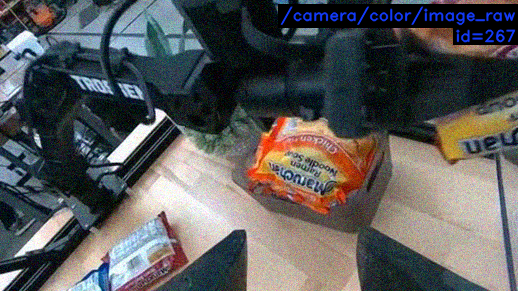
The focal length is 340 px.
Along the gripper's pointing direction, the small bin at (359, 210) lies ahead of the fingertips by 11.0 inches.
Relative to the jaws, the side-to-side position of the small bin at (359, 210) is 3.9 inches to the right.
